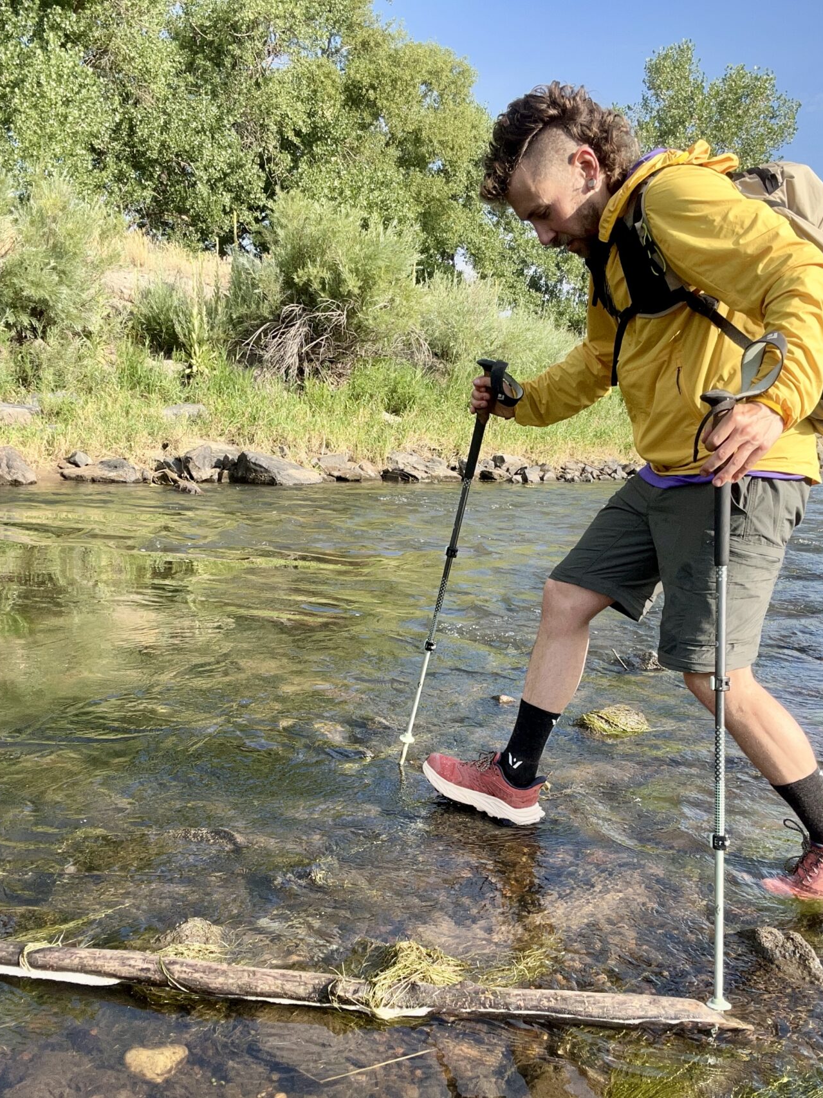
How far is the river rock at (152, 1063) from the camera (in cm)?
232.2
